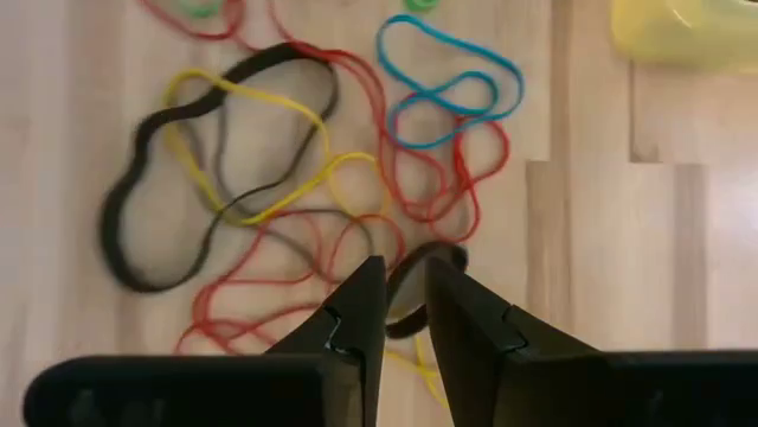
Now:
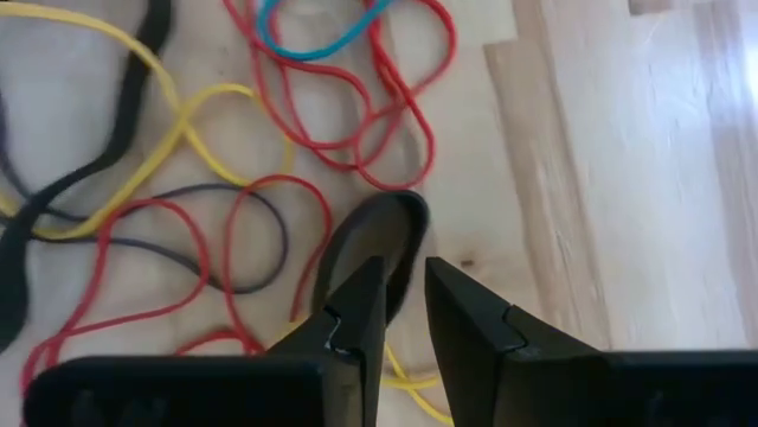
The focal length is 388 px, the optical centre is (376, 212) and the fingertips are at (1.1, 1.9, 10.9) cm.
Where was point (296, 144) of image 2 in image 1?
[392, 198]
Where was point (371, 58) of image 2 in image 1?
[452, 155]
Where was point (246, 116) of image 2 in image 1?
[366, 174]
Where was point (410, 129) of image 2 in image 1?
[466, 205]
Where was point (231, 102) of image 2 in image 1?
[359, 163]
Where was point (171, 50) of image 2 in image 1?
[331, 123]
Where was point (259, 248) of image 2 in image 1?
[353, 257]
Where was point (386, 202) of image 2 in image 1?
[441, 248]
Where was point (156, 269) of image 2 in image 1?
[288, 255]
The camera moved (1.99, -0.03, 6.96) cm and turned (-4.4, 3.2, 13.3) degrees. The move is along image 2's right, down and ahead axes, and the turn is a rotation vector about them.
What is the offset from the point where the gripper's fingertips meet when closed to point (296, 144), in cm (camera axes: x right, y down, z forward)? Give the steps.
Match in image 1: (392, 198)
Lens distortion: small
Corrected for the turn = (392, 198) rotated by (4.4, -3.2, -13.3) degrees = (363, 167)
Disparity in x = 363 − 296 = 67 px
Pixels from centre = 363 − 376 = -13 px
Depth = (focal length × move right − pixels from centre × move ahead) ÷ disparity = (388 × 1.99 − (-13) × 6.96) ÷ 67 = (772.12 − (-90.48)) ÷ 67 = 862.6 ÷ 67 = 12.9 cm
Right of the camera = (x − centre x) × depth ÷ focal length = (296 − 376) × 12.9 ÷ 388 = -2.7 cm
Down from the camera = (y − centre y) × depth ÷ focal length = (144 − 212) × 12.9 ÷ 388 = -2.3 cm
Offset = (right, down, depth) − fingertips = (-2.7, -2.3, 12.9) − (1.1, 1.9, 10.9) = (-3.8, -4.2, 2.0) cm
Between the fingers? no
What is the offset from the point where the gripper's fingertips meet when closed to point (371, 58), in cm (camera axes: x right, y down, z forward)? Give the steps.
Match in image 1: (452, 155)
Lens distortion: small
Corrected for the turn = (452, 155) rotated by (4.4, -3.2, -13.3) degrees = (412, 111)
Disparity in y = 111 − 58 = 53 px
Pixels from centre = 111 − 212 = -101 px
Depth = (focal length × move down − pixels from centre × move ahead) ÷ disparity = (388 × (-0.03) − (-101) × 6.96) ÷ 53 = (-11.64 − (-702.96)) ÷ 53 = 691.32 ÷ 53 = 13.0 cm
Right of the camera = (x − centre x) × depth ÷ focal length = (371 − 376) × 13.0 ÷ 388 = -0.2 cm
Down from the camera = (y − centre y) × depth ÷ focal length = (58 − 212) × 13.0 ÷ 388 = -5.2 cm
Offset = (right, down, depth) − fingertips = (-0.2, -5.2, 13.0) − (1.1, 1.9, 10.9) = (-1.3, -7.1, 2.1) cm
Between the fingers? no
